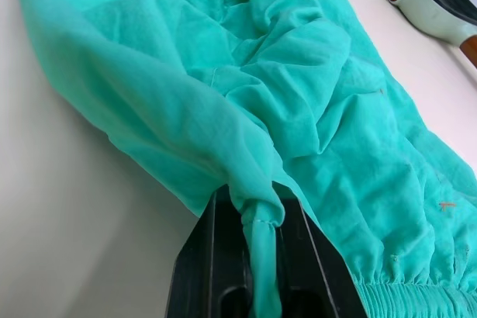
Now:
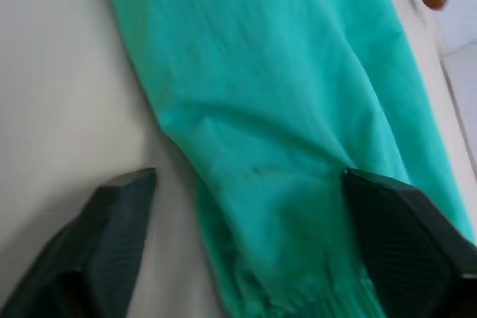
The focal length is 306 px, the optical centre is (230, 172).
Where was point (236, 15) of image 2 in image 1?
[344, 201]
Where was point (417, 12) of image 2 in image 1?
out of view
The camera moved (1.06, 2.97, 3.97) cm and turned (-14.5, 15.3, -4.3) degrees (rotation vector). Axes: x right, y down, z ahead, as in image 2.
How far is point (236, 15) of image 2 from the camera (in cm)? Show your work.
Same point in image 1: (344, 201)
Lens distortion: small
Without the rotation = (344, 201) rotated by (14.5, -15.3, 4.3) degrees = (258, 128)
Shift in y = 128 − 15 = 113 px
Pixels from centre = 128 − 172 = -44 px
Depth = (focal length × move down − pixels from centre × move ahead) / shift = (306 × 2.97 − (-44) × 3.97) / 113 = (908.82 − (-174.68)) / 113 = 1083.5 / 113 = 9.6 cm
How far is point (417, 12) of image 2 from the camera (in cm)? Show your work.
Same point in image 1: out of view, so can't triangulate
Depth ≈ 41.4 cm
